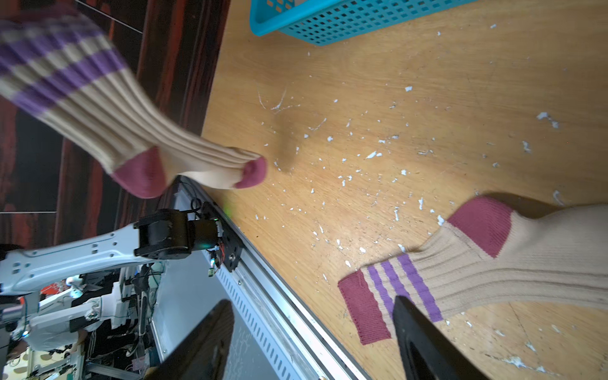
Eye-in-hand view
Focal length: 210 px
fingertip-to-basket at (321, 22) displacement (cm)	right: 1.8; up: 14.1; forward: 25.5
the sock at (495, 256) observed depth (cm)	18.6
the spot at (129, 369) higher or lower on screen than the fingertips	lower
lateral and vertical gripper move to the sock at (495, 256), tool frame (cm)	right: 16.5; down: 4.5
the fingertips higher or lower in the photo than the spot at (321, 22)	lower
